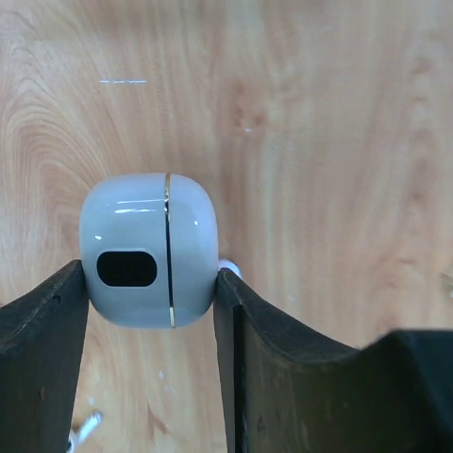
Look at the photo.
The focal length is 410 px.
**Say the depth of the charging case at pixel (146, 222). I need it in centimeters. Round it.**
approx. 12 cm

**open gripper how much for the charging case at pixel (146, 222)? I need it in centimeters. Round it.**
approx. 4 cm

